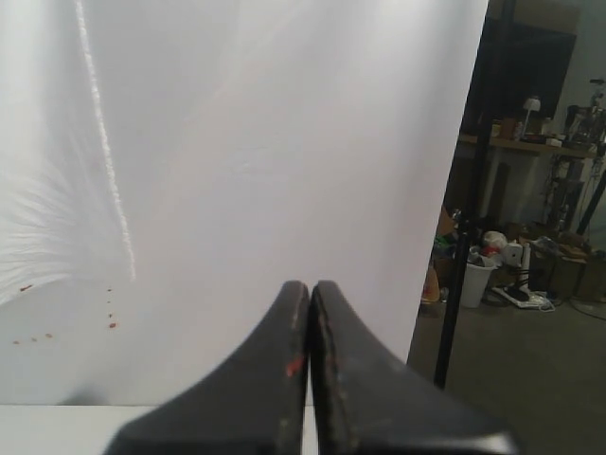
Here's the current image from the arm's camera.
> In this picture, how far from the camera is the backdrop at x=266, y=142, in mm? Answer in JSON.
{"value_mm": 609}
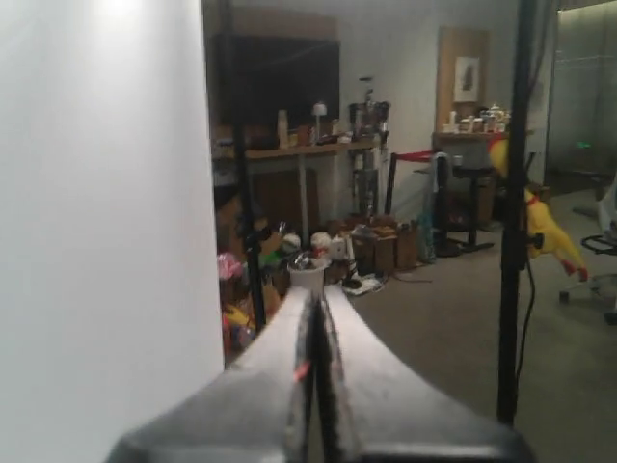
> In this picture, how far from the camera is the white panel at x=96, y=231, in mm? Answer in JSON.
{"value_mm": 611}
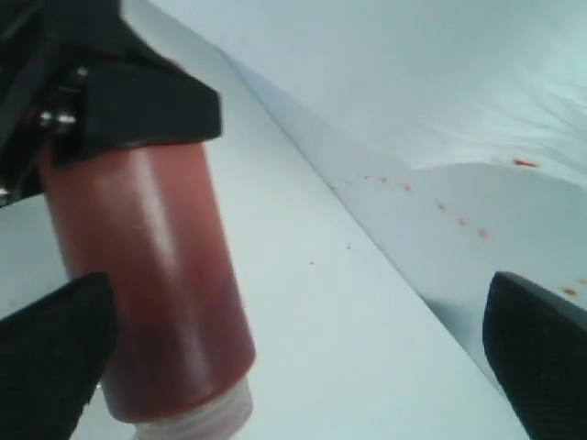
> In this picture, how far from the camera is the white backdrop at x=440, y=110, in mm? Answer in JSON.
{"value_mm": 300}
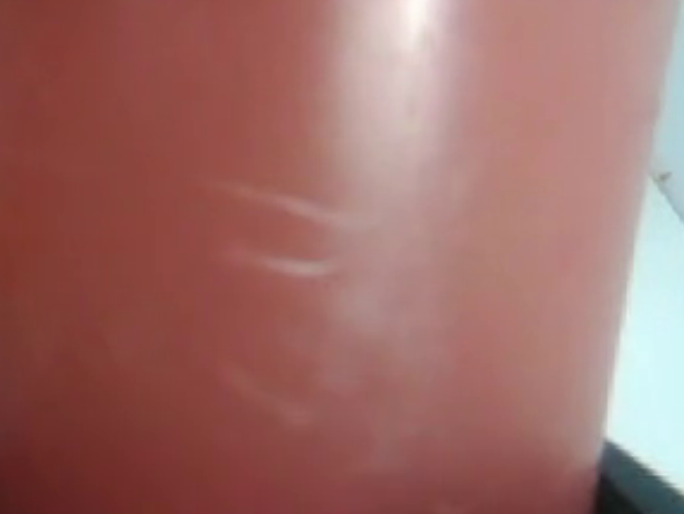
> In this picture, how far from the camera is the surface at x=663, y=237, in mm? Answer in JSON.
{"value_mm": 437}
